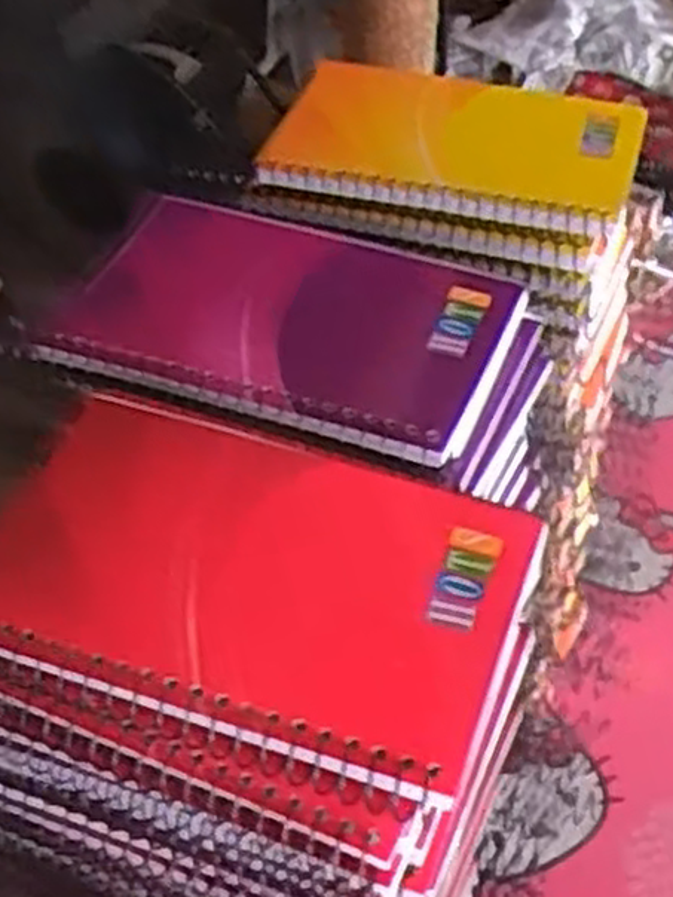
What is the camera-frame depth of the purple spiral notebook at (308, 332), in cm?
35.0
